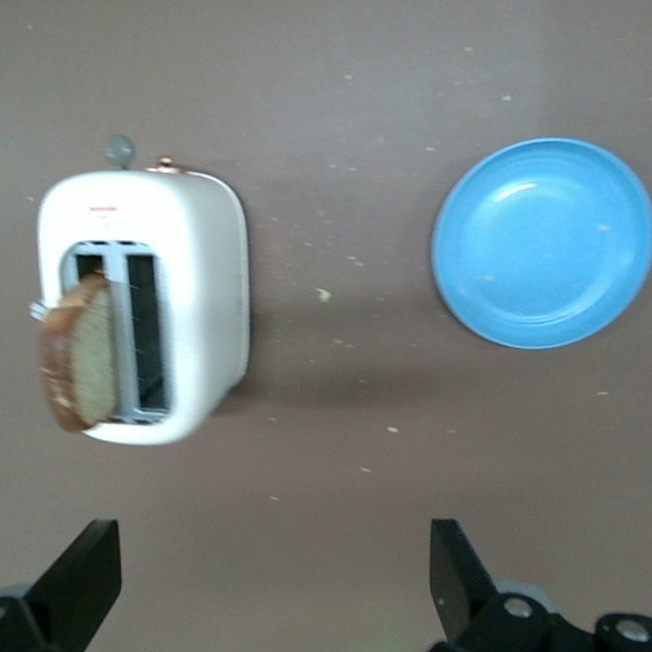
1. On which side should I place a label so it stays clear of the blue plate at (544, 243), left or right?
Left
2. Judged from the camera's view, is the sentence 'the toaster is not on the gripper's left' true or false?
False
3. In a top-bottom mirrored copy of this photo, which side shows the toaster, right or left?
Left
